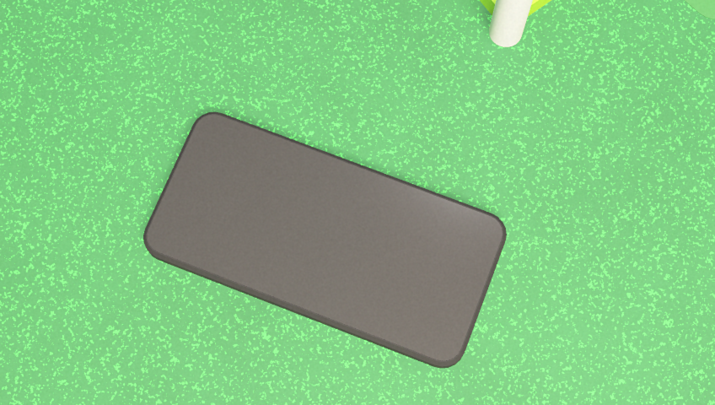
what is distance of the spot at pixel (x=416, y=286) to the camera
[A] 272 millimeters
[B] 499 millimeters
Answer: B
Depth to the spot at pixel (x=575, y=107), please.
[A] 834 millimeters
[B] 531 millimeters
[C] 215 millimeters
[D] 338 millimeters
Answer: B
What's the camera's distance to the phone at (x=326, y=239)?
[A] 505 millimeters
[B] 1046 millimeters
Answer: A
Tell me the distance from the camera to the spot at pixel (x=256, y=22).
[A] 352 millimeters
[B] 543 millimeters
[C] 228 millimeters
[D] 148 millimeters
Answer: B
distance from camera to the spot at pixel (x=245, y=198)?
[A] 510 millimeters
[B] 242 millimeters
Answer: A
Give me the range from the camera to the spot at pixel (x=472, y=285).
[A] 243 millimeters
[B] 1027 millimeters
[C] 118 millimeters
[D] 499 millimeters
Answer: D
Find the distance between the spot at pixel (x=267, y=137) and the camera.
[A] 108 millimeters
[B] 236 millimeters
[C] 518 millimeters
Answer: C
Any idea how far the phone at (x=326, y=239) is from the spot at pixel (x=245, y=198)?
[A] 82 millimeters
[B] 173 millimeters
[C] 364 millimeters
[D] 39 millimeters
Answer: D
